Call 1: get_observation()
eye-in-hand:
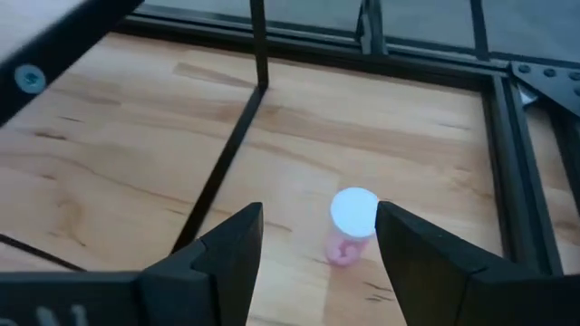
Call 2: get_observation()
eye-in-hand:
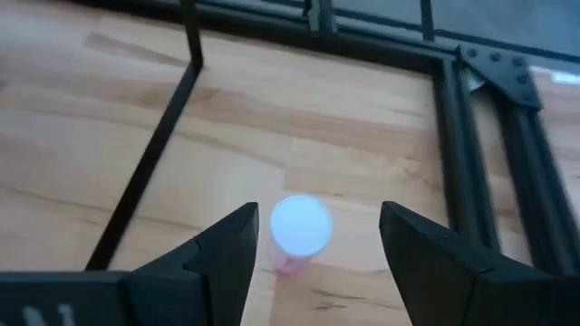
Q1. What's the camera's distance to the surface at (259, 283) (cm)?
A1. about 16.5 centimetres

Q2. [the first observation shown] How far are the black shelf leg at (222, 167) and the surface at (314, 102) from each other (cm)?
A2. about 10.4 centimetres

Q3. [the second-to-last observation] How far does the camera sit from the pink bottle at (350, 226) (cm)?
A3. about 14.3 centimetres

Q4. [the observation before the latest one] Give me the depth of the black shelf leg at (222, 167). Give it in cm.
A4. about 22.8 centimetres

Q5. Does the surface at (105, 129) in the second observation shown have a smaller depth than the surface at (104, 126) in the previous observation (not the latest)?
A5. yes

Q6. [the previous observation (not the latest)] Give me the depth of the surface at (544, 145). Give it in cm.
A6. about 23.9 centimetres

